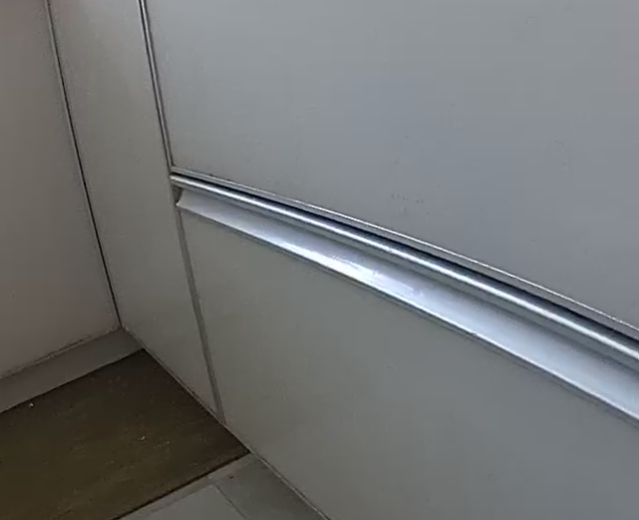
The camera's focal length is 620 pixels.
Quick one: depth of the spot at (446, 378)?
A) 37.5 cm
B) 20.6 cm
C) 11.4 cm
A

Quick one: depth of the spot at (404, 63)?
A) 32.8 cm
B) 15.0 cm
A

Quick one: depth of the spot at (78, 362)?
A) 159.1 cm
B) 105.2 cm
C) 363.4 cm
D) 240.5 cm
B

Quick one: depth of the spot at (339, 295)?
A) 44.9 cm
B) 31.9 cm
A

Quick one: depth of the spot at (233, 23)?
A) 67.2 cm
B) 45.4 cm
C) 99.4 cm
B

